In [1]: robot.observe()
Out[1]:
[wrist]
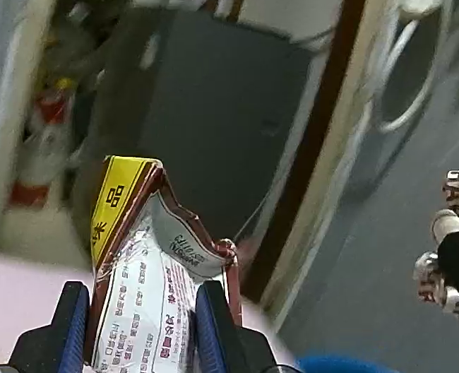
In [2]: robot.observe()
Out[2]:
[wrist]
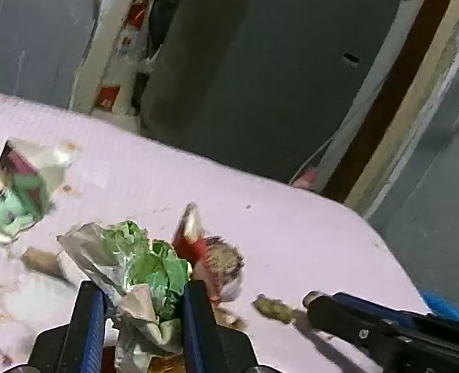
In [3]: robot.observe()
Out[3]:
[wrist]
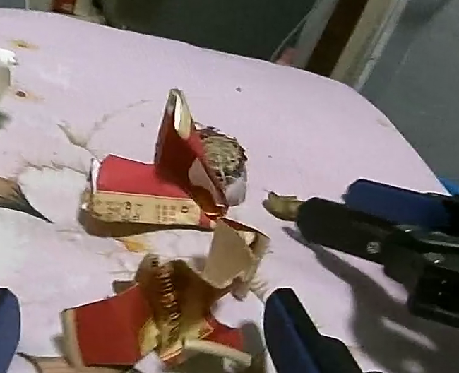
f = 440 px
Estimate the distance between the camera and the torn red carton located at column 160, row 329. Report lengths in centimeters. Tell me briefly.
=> About 11.4 cm.
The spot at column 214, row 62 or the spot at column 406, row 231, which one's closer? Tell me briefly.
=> The spot at column 406, row 231 is nearer the lens.
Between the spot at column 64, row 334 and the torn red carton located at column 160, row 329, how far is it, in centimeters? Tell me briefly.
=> I get 2.6 cm.
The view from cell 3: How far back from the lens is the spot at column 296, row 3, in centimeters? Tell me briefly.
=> I'd say 122.0 cm.
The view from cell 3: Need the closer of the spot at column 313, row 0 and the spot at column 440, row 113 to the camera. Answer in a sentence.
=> It looks like the spot at column 440, row 113 is nearer.
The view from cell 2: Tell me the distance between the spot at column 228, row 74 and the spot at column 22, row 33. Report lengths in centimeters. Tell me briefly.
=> The distance is about 63.4 cm.
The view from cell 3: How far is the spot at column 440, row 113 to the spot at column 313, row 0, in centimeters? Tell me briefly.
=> Around 56.3 cm.
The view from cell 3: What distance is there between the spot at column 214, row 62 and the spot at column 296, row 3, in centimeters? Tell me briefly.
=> roughly 104.7 cm
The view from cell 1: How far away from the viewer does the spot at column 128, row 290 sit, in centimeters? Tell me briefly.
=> Roughly 13.2 cm from the viewpoint.
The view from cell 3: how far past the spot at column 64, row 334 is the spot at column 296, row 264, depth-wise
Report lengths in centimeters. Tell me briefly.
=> 6.5 cm behind.
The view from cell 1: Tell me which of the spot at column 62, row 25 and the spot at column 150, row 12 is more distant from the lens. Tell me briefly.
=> My answer is the spot at column 62, row 25.
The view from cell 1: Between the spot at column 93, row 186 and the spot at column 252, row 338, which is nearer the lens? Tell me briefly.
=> I'd say the spot at column 252, row 338.
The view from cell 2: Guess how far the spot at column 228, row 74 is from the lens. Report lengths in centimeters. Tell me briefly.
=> Depth: 114.5 cm.
